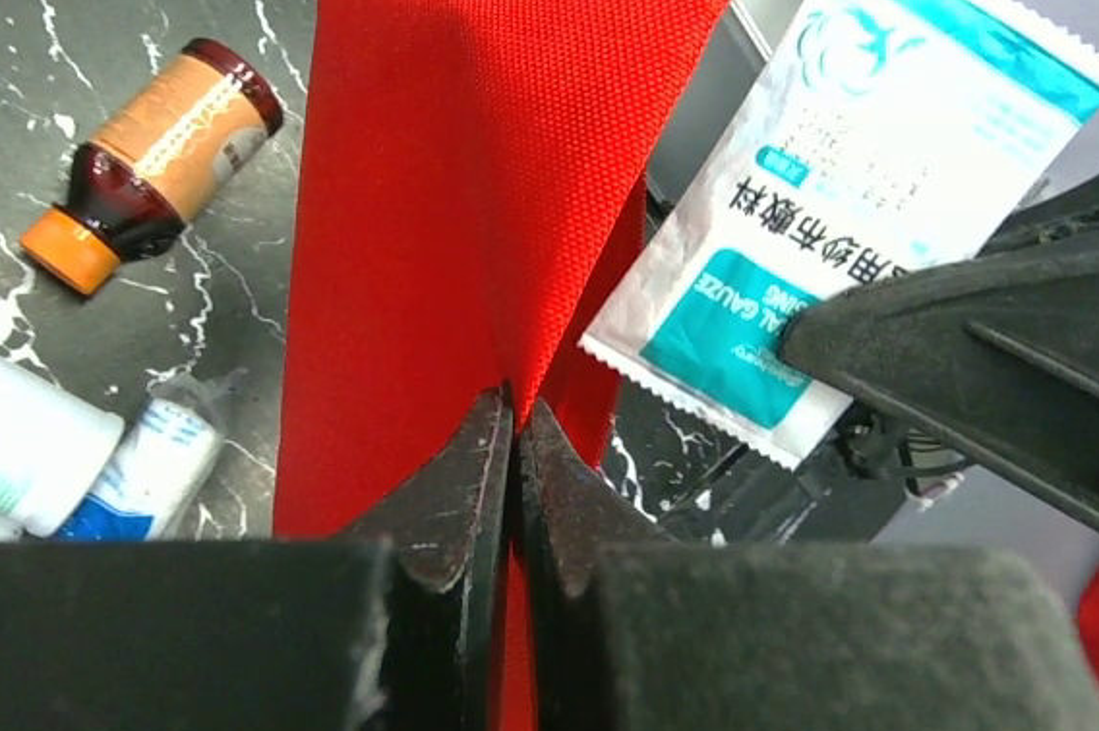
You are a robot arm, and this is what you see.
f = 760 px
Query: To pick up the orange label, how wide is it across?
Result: 4.9 centimeters
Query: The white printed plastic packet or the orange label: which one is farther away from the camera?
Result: the orange label
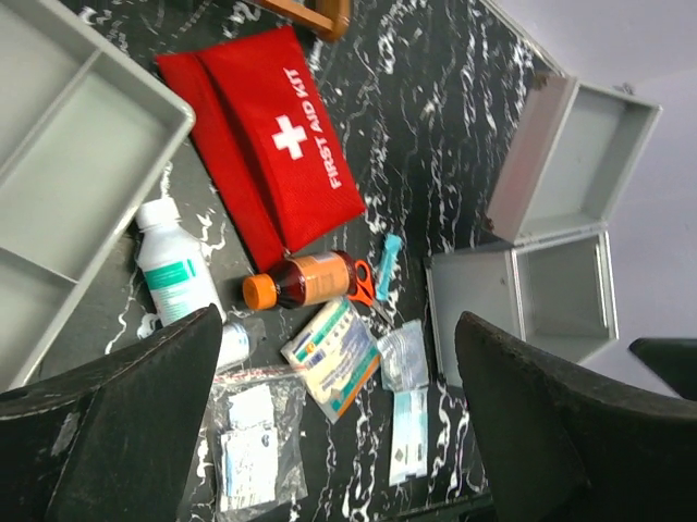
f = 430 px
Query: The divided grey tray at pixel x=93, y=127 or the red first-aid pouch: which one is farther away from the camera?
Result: the red first-aid pouch
